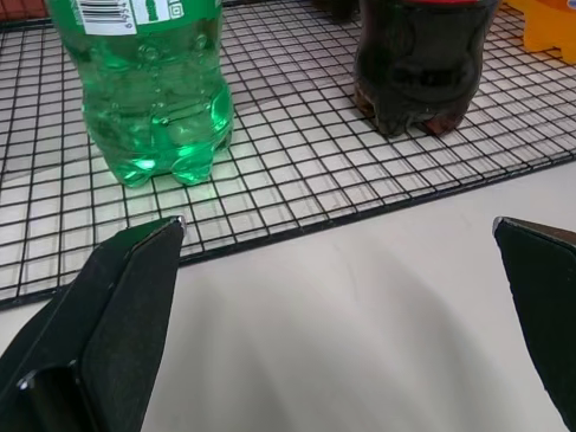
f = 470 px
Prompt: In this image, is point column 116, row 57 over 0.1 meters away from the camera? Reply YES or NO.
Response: YES

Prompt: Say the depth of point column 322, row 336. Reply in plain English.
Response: It's about 0.150 meters away.

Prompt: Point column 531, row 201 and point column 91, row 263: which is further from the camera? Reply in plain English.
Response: Point column 531, row 201 is farther.

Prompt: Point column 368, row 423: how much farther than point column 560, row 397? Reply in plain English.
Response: Roughly 0.052 meters.

